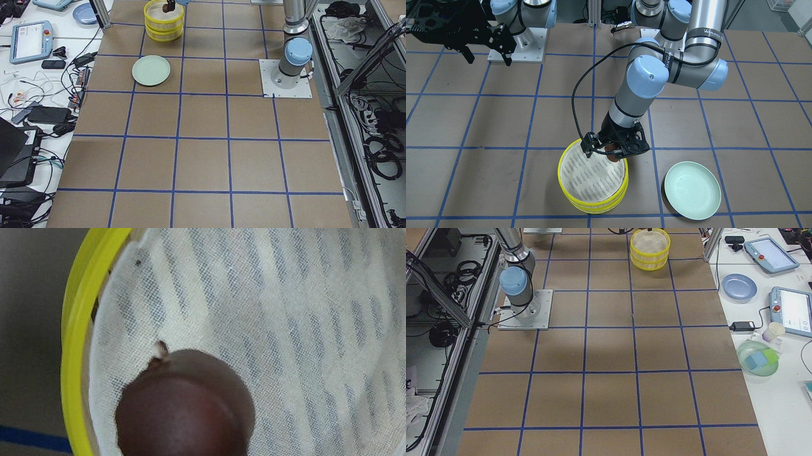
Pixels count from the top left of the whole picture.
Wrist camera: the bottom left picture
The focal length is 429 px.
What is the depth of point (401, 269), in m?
0.260
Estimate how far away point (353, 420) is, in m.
0.264
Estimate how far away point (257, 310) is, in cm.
23.4
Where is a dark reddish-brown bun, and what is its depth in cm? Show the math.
Position in the image: (185, 419)
Edge pixels: (117, 427), (249, 442)
Size in the image = √((249 − 117)² + (442 − 427)²) = 133 px
True size ≈ 3.8 cm
Depth = focal length × true size / size in the image = 429 × 3.8 / 133 = 12.3 cm
